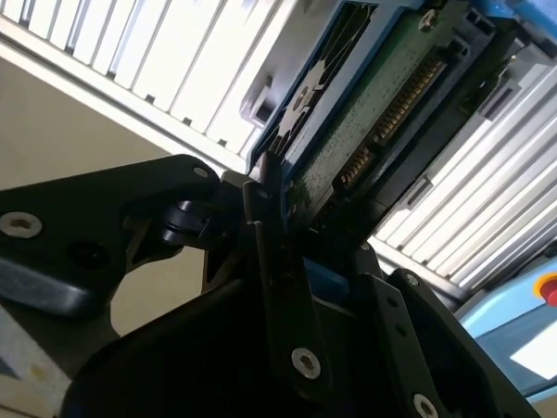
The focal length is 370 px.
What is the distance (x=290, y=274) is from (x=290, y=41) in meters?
0.282

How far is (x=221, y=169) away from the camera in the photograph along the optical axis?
0.394m

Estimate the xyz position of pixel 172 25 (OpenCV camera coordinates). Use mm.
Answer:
(-95, -165, 326)

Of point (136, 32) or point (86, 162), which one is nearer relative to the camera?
point (136, 32)

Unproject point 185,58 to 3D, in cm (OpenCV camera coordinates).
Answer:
(-8.7, -14.0, 34.0)

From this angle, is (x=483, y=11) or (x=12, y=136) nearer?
(x=483, y=11)

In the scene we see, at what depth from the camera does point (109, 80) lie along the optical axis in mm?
356

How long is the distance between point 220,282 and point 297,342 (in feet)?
0.116

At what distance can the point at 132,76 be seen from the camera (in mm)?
352

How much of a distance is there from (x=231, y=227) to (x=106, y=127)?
0.328 meters

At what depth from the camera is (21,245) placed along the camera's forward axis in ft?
0.214

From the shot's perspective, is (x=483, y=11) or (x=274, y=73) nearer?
(x=483, y=11)

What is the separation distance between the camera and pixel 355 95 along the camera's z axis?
120 millimetres

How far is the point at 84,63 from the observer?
1.146 feet

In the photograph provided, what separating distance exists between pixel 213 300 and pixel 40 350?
0.033 m

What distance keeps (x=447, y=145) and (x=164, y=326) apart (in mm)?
85

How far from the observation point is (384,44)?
115 millimetres

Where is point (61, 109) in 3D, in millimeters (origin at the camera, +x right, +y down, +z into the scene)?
(-224, -103, 376)

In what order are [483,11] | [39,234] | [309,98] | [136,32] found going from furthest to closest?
[136,32] → [309,98] → [483,11] → [39,234]

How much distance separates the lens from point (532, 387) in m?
0.493

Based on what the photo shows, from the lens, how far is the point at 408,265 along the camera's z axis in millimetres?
443

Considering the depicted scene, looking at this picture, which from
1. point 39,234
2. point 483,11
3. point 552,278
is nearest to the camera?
point 39,234

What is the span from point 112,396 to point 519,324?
507 millimetres
